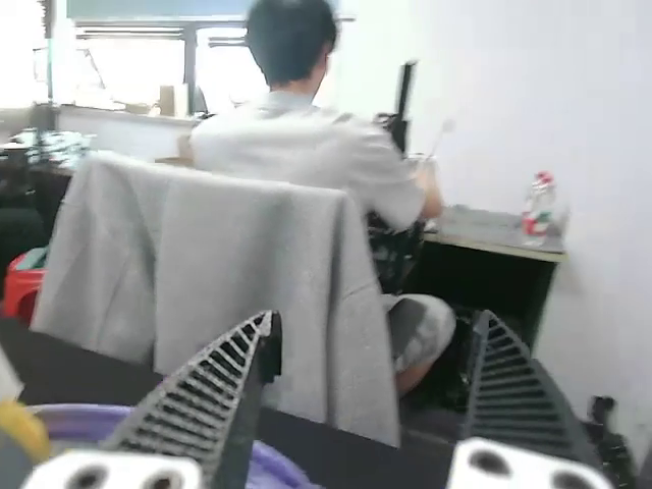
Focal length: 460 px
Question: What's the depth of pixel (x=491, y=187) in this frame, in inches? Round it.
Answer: 67 inches

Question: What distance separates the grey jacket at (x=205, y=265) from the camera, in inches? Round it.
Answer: 24 inches

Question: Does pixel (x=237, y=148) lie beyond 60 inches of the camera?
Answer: No

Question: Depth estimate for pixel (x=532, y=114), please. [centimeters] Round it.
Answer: 158 centimeters

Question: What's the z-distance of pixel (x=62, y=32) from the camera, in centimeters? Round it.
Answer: 260 centimeters

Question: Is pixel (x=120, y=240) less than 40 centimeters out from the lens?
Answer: No

